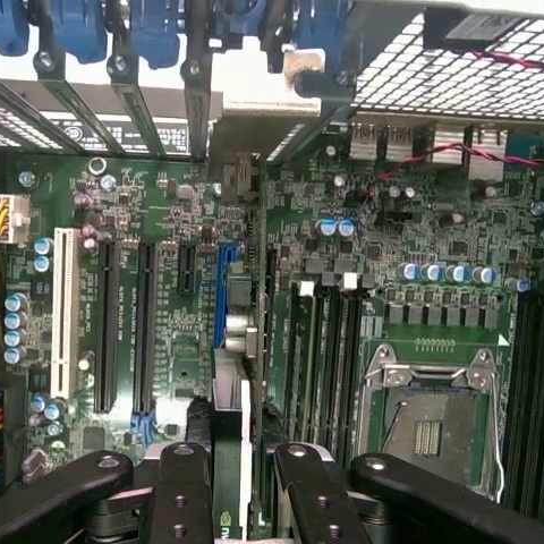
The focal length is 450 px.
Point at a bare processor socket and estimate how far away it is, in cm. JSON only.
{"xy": [434, 426], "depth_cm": 24.3}
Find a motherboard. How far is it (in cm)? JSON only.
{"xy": [167, 227], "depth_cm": 23.4}
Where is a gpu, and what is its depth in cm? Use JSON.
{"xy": [231, 393], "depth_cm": 13.7}
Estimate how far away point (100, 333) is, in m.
0.23
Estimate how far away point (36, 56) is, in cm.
12.0
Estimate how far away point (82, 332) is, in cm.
23.5
